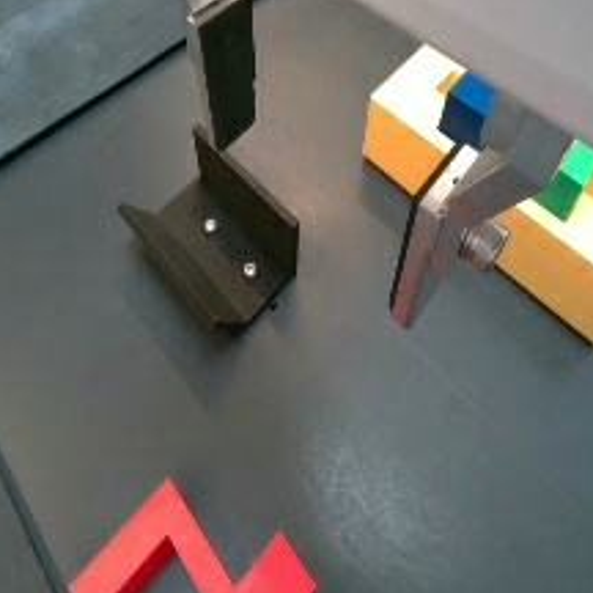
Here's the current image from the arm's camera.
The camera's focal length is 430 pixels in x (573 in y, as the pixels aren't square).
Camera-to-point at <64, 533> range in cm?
27.1 cm
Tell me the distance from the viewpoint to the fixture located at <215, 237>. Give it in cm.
36.6 cm
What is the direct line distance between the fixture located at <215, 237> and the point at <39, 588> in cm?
22.1 cm
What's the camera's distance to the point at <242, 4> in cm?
16.0 cm
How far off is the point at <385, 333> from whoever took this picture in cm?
33.7 cm
